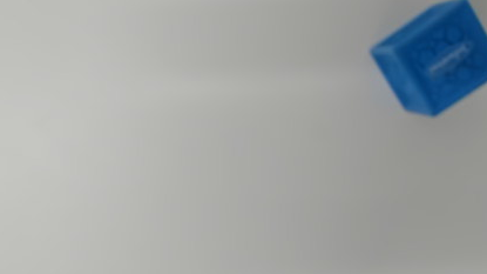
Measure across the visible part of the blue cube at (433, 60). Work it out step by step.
Physical span ≈ 7.1 cm
Edge pixels: (390, 88), (484, 28)
Span in pixels = √((484 - 390)² + (88 - 28)²) = 112 px
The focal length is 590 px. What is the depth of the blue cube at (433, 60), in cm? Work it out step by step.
Distance = focal length · physical span / span in pixels = 590 · 7.1 / 112 = 37.4 cm
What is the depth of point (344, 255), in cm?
46.3
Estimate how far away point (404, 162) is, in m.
0.448
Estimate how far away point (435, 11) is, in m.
0.398
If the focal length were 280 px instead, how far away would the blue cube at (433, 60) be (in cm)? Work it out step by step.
Distance = focal length · physical span / span in pixels = 280 · 7.1 / 112 = 17.8 cm
